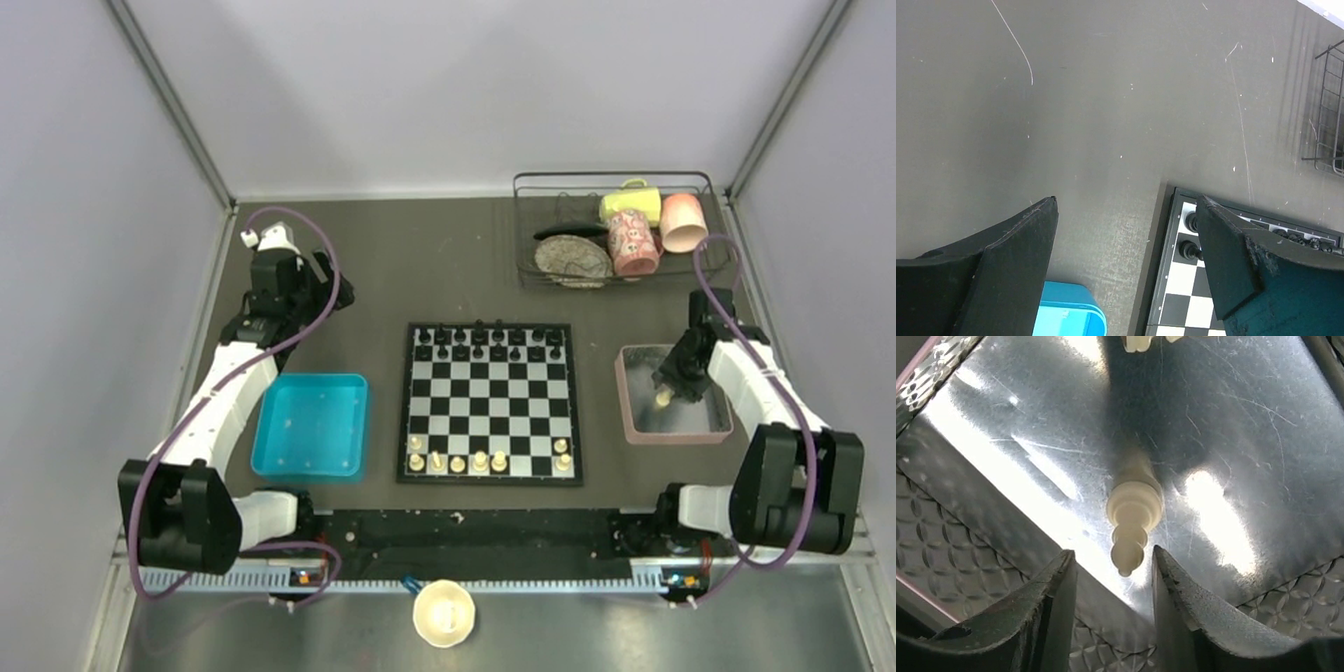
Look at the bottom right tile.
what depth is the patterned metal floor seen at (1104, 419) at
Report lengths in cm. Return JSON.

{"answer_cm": 15.7}

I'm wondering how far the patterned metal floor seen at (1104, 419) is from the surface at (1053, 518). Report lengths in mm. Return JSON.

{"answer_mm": 56}

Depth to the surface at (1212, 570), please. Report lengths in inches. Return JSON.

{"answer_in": 7.5}

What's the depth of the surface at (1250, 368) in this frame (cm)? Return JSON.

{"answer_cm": 14.1}

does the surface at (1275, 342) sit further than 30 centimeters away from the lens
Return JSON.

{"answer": false}

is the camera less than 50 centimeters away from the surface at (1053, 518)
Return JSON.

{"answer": true}

